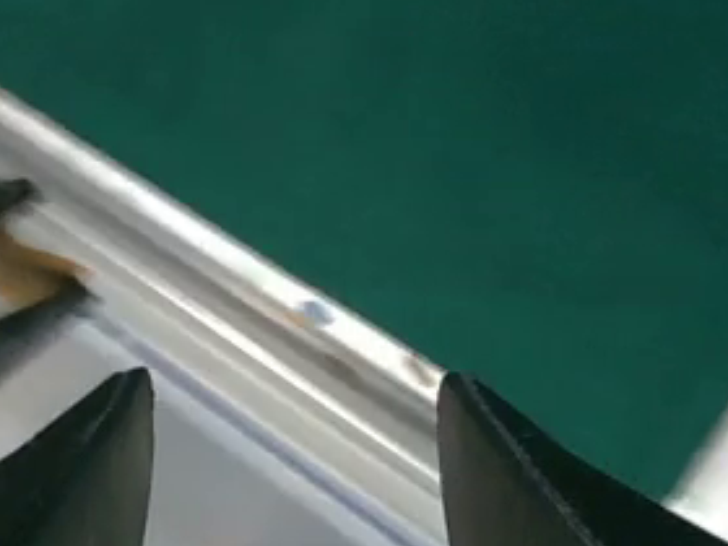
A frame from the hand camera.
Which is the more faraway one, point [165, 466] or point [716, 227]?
point [165, 466]
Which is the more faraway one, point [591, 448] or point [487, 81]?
point [591, 448]
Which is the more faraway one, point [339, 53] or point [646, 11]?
point [339, 53]
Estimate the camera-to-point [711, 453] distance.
27.0 cm
